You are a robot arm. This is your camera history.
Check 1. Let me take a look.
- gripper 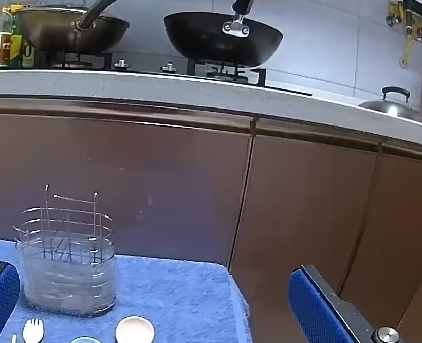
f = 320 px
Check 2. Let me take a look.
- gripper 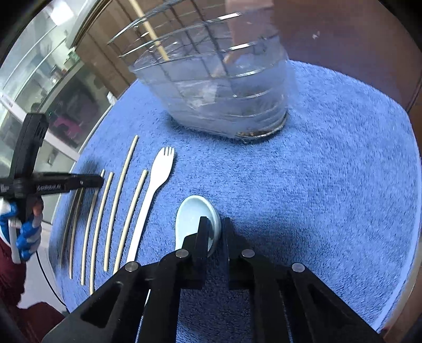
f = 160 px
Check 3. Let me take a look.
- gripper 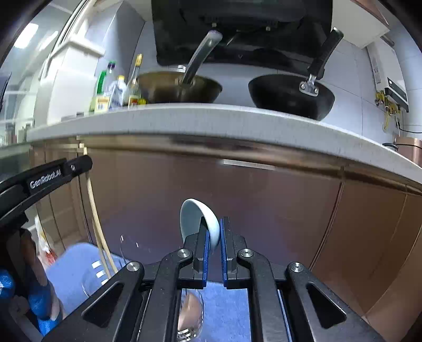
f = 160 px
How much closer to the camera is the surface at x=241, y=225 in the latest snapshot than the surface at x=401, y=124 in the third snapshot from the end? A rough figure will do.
0.31 meters
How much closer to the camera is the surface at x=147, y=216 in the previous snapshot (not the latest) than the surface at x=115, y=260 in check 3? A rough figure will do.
0.14 meters
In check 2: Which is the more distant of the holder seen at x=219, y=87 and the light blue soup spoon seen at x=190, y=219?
the light blue soup spoon
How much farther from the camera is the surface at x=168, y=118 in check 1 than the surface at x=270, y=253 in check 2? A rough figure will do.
0.40 meters
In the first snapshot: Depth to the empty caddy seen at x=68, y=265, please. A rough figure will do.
approximately 0.37 meters
